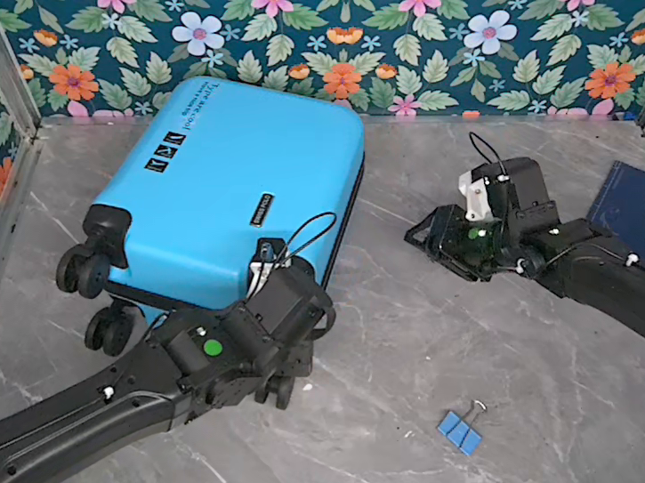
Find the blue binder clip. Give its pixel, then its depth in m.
(462, 431), 0.847 m
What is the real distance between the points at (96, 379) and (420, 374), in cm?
53.9
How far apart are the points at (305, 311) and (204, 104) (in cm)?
45.4
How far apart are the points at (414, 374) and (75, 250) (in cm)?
48.7
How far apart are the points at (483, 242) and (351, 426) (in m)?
0.311
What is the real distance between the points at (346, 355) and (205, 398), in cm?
42.9
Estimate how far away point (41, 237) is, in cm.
106.6
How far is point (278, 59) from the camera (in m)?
1.158
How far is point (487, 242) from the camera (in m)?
0.781
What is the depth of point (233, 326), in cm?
60.0
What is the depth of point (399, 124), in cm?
122.5
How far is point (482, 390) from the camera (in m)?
0.909
